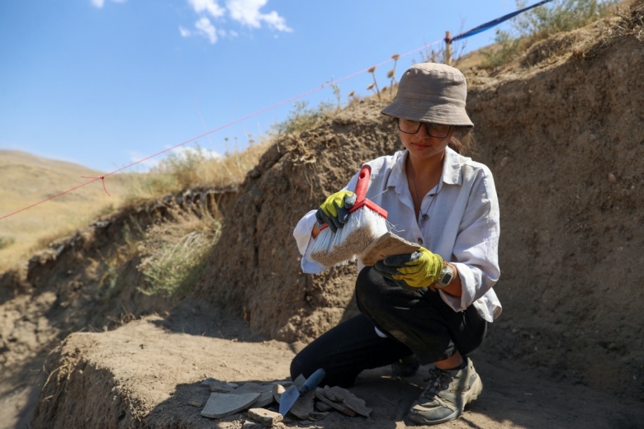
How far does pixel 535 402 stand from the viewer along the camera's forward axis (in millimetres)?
2891

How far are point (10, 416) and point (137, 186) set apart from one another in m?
3.83

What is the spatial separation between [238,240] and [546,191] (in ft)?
8.93

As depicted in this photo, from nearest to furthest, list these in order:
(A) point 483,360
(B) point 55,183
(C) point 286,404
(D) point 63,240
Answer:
(C) point 286,404
(A) point 483,360
(D) point 63,240
(B) point 55,183

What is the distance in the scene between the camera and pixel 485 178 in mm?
2414

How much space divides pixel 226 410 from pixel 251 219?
2.60 metres

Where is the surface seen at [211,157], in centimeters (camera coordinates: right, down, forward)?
(-179, -92, 836)

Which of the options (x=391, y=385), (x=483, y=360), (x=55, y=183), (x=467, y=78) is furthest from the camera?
(x=55, y=183)

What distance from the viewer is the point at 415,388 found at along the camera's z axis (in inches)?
114

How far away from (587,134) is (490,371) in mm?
1806

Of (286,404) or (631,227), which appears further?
(631,227)

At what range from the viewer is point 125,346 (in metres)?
3.62

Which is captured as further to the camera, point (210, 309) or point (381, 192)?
point (210, 309)

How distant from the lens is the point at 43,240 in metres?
9.40

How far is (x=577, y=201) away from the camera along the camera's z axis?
3.65m

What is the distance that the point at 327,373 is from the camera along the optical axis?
2777mm

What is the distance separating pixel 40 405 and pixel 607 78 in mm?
4804

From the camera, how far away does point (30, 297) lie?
864 centimetres

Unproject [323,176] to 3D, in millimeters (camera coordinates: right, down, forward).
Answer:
(11, -322, 4406)

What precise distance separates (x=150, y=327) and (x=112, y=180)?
27.8m

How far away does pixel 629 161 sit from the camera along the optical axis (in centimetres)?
341

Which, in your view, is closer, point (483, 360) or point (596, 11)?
point (483, 360)

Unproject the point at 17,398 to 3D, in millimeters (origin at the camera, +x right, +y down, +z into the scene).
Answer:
(-3947, 2394, 6660)
